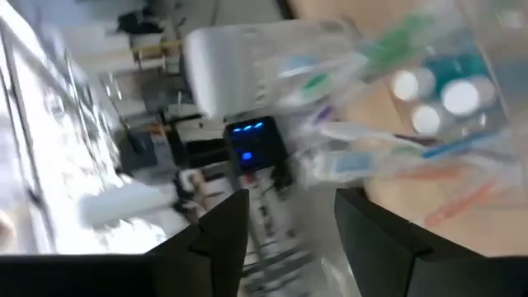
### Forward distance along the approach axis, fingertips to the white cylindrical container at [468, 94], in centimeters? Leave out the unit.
7.3

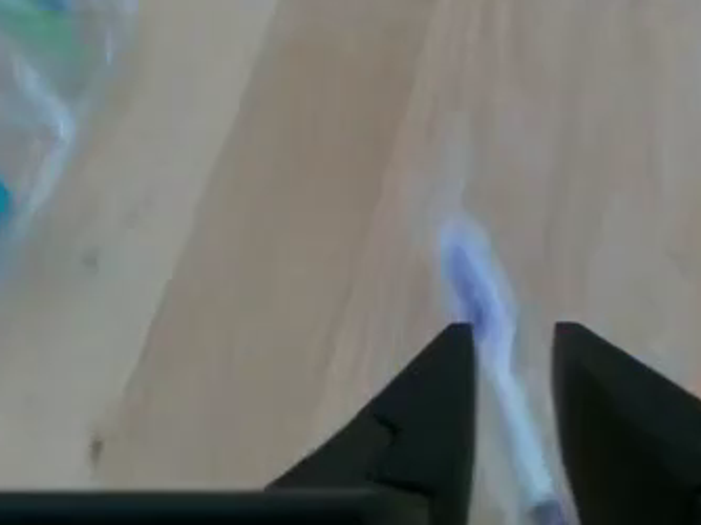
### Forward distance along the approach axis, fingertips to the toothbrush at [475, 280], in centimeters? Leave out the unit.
6.2

